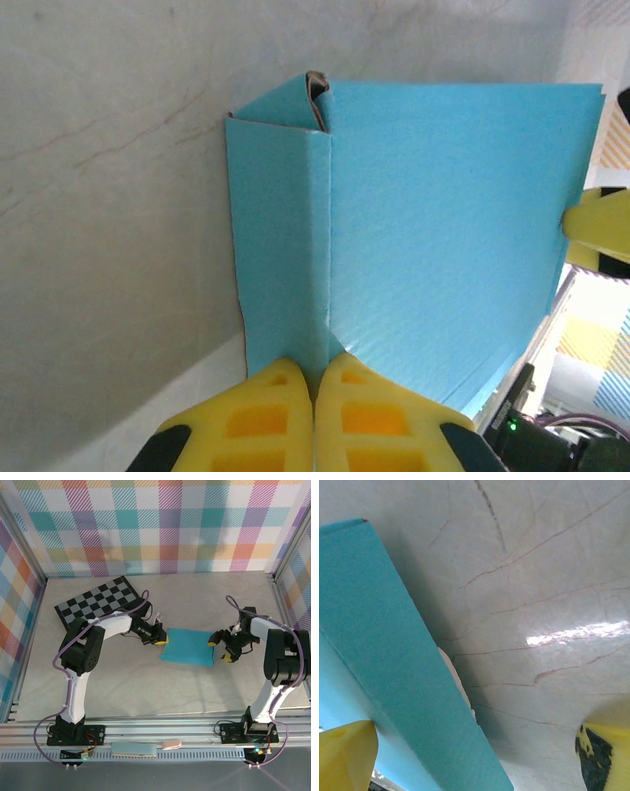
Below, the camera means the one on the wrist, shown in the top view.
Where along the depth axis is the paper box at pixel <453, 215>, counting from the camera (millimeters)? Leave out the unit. 113
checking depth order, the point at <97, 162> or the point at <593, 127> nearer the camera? point at <97, 162>
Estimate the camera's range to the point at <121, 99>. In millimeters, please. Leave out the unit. 65
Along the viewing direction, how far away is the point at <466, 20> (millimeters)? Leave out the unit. 140
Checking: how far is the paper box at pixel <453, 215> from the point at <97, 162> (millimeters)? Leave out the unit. 92
